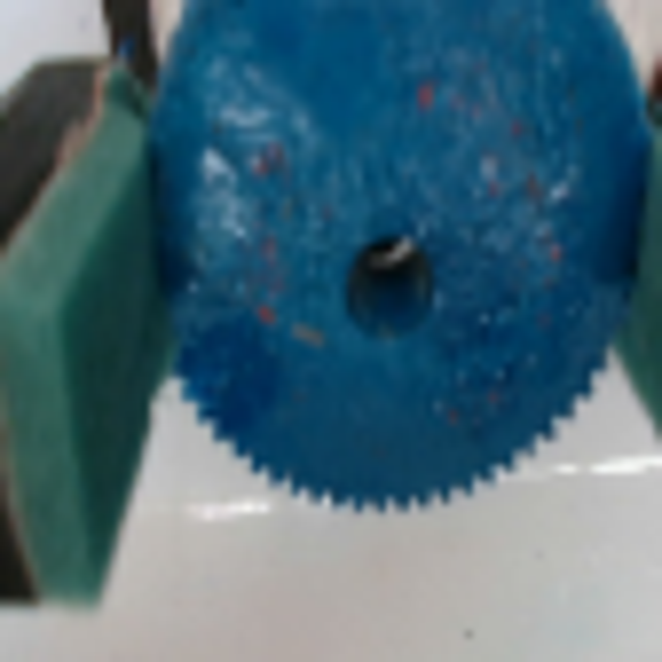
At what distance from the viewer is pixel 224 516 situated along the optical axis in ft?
1.31

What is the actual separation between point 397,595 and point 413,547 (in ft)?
0.13

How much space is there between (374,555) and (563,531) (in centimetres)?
13.9

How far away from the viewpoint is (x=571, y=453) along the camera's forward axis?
381 mm

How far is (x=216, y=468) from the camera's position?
0.39m

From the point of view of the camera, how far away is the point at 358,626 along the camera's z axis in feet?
1.35

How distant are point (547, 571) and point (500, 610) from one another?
0.153 feet

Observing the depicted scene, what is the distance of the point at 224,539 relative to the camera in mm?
405

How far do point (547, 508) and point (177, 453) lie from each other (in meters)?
0.26

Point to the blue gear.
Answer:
(390, 287)

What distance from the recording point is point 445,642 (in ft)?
1.34

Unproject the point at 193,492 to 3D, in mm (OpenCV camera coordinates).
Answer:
(-98, 111, 396)

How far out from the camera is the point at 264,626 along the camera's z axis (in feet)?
1.36

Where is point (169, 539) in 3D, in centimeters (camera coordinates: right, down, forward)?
(-12.0, 15.0, 40.6)

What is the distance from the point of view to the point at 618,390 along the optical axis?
0.37 meters
